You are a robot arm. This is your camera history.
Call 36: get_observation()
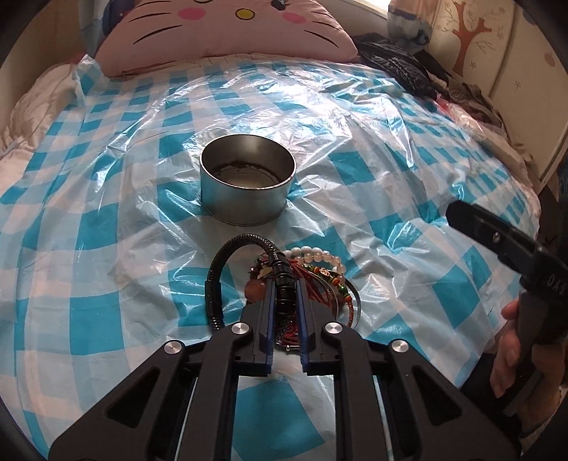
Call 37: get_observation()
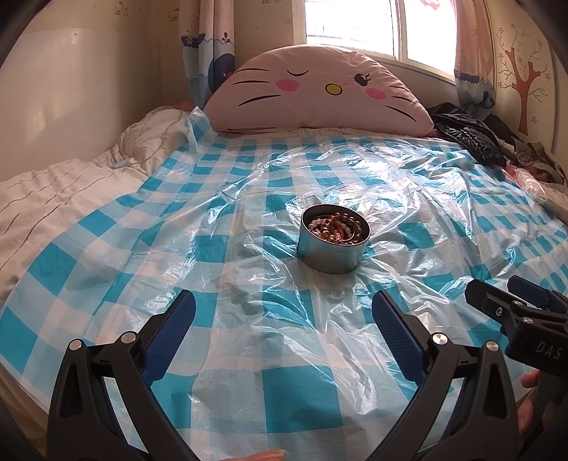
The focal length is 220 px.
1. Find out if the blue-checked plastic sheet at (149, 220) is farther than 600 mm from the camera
nope
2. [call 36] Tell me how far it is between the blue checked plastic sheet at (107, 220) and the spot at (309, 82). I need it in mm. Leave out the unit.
633
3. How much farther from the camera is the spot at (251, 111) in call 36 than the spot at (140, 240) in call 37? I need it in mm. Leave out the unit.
100
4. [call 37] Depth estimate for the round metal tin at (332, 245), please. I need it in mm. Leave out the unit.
256
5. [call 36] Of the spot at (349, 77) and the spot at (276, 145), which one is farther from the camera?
spot at (349, 77)
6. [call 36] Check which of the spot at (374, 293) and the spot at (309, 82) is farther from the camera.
spot at (309, 82)
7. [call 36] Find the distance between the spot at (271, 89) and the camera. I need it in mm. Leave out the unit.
455
